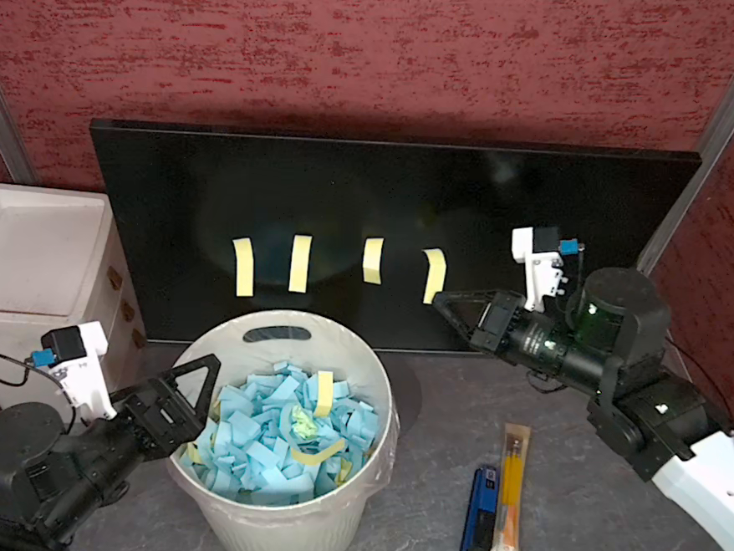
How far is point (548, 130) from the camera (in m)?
1.034
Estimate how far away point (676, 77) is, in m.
0.963
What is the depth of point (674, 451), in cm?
48.2
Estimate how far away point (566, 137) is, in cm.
104.7
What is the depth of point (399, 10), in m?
0.874
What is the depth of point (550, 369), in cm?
58.4
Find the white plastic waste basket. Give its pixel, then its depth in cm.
(289, 455), 71.3 cm
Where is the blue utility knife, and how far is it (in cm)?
(477, 531), 85.9 cm
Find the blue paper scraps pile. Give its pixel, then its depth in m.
(291, 434), 0.740 m
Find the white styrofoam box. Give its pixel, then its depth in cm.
(30, 263), 89.1 cm
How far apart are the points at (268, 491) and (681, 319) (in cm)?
88.6
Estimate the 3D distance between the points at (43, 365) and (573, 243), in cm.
52.2
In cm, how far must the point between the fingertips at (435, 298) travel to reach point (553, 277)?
12.5
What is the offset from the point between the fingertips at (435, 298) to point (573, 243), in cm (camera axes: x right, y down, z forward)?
12.8, -5.4, -6.3
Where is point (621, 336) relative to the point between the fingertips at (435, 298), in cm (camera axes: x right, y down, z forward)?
12.8, 3.7, -16.3
